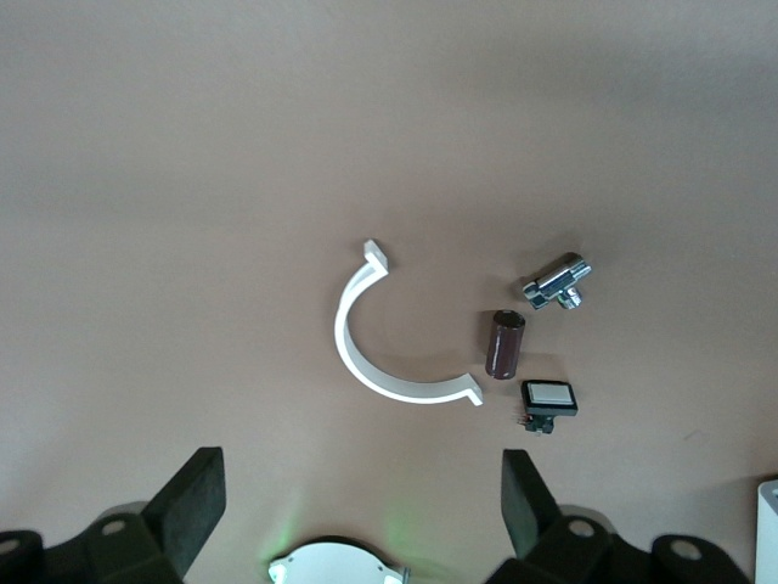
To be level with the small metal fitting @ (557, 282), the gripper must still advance 24.7 centimeters.
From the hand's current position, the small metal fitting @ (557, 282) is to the right.
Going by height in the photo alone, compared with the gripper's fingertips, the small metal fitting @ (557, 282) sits higher.
